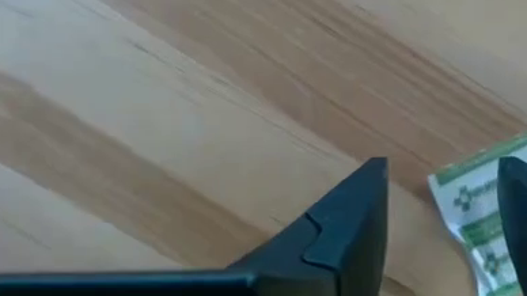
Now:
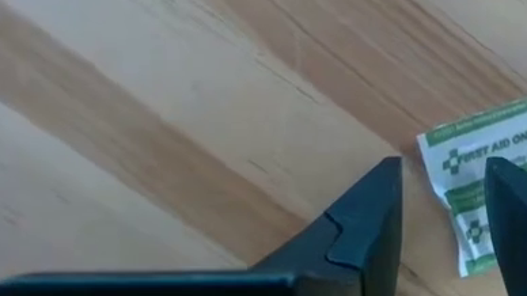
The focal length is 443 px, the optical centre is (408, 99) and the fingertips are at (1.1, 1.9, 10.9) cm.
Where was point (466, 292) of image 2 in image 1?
out of view
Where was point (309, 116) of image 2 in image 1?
[323, 169]
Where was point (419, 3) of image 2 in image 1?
[418, 53]
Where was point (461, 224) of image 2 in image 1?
[477, 258]
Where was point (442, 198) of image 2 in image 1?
[456, 235]
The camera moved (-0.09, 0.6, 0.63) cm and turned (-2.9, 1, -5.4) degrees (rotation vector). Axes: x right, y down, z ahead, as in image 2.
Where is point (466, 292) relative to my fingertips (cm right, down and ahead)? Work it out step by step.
Same point in image 1: out of view, so can't triangulate
Depth by eye ≈ 11.9 cm
Right of the camera = (x − centre x) × depth / focal length = (466 − 408) × 11.9 / 443 = 1.6 cm
Down from the camera = (y − centre y) × depth / focal length = (292 − 99) × 11.9 / 443 = 5.2 cm
From the fingertips = (right, down, depth) − fingertips = (1.6, 5.2, 11.9) − (1.1, 1.9, 10.9) = (0.5, 3.3, 1.0) cm
Between the fingers? no
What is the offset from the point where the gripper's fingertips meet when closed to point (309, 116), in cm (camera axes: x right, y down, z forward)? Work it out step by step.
Same point in image 1: (323, 169)
Lens distortion: small
Corrected for the turn = (323, 169) rotated by (2.9, -1, 5.4) degrees = (310, 138)
Disparity in y = 138 − 116 = 22 px
Pixels from centre = 138 − 99 = 39 px
Depth = (focal length × move down − pixels from centre × move ahead) / disparity = (443 × 0.6 − 39 × 0.63) / 22 = (265.8 − 24.57) / 22 = 241.23 / 22 = 11.0 cm
Right of the camera = (x − centre x) × depth / focal length = (309 − 408) × 11.0 / 443 = -2.5 cm
Down from the camera = (y − centre y) × depth / focal length = (116 − 99) × 11.0 / 443 = 0.4 cm
From the fingertips = (right, down, depth) − fingertips = (-2.5, 0.4, 11.0) − (1.1, 1.9, 10.9) = (-3.6, -1.5, 0.1) cm
Between the fingers? maybe
